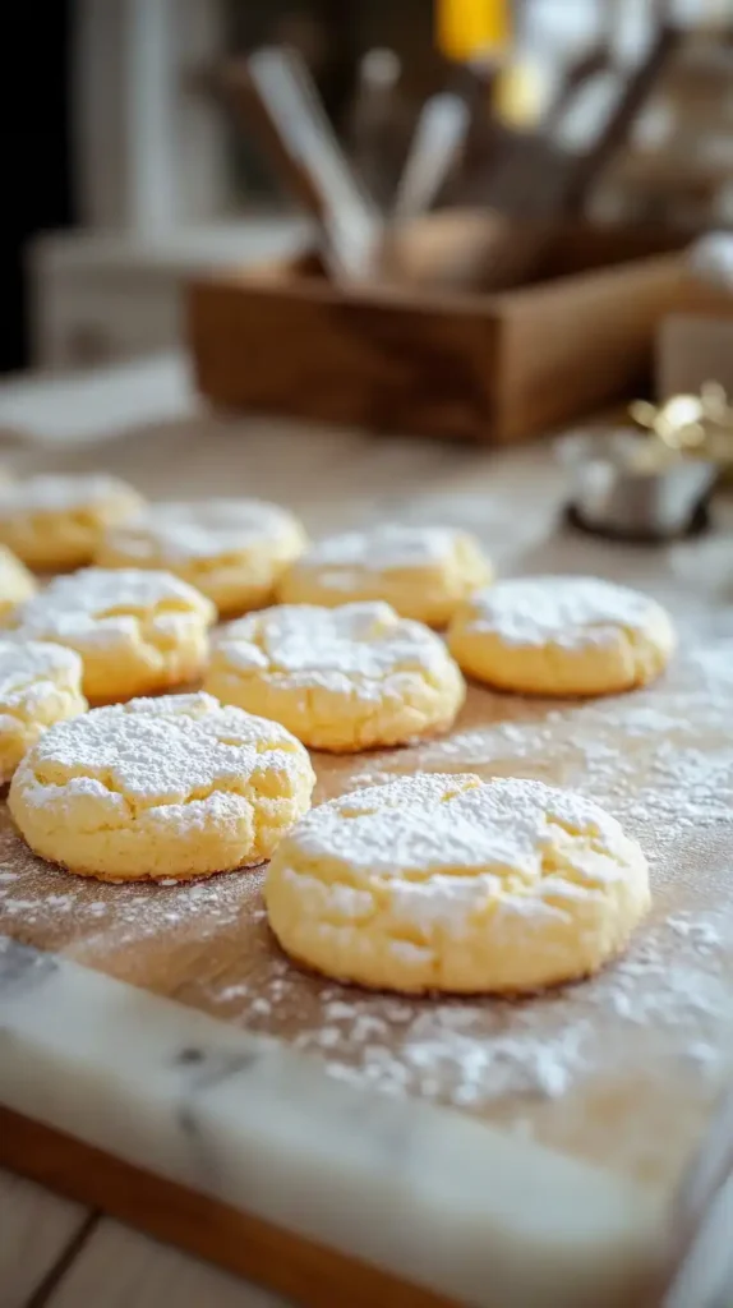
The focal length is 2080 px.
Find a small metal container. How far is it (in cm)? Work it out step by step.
Pixel: (634, 487)
Edge pixels: (561, 460), (708, 507)
Size in pixels = sqrt((708 - 561)^2 + (507 - 460)^2) = 154 px
Real size ≈ 5.2 cm
Distance from the camera = focal length * real size / size in pixels = 2080 * 5.2 / 154 = 70.2 cm
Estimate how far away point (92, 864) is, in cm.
49.8
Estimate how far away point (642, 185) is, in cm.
100.6
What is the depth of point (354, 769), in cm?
54.8
